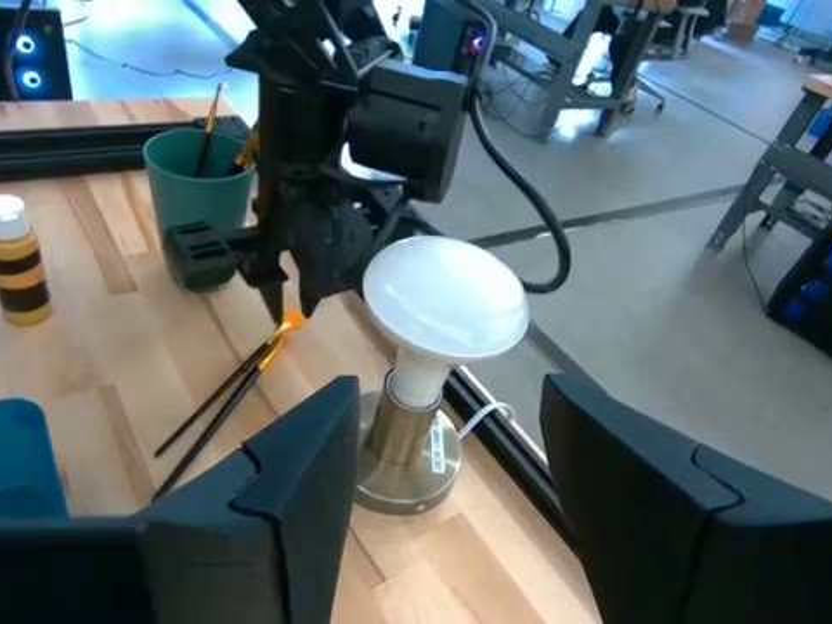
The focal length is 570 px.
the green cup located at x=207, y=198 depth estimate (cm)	44
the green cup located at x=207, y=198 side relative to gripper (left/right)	left
